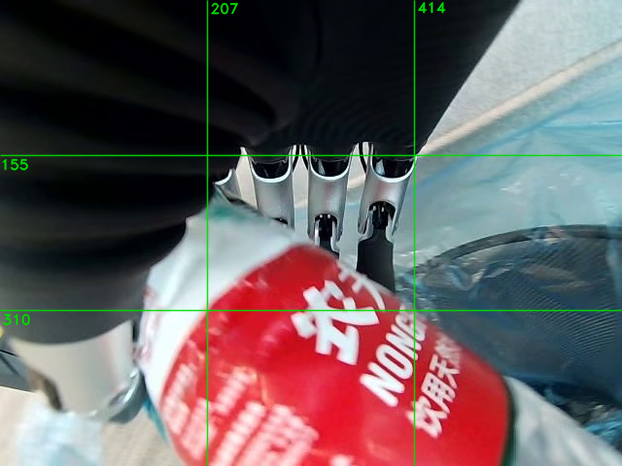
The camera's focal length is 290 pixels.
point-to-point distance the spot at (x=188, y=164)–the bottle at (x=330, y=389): 5.5 cm
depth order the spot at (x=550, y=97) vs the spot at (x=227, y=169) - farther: The spot at (x=550, y=97)
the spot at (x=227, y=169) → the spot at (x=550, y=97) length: 21.5 cm
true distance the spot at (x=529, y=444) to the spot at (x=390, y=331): 3.9 cm
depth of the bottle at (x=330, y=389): 6.6 cm
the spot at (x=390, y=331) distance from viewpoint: 7.7 cm
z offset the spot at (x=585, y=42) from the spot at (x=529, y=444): 8.7 cm
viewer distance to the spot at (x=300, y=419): 6.2 cm
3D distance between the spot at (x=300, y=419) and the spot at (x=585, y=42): 23.2 cm
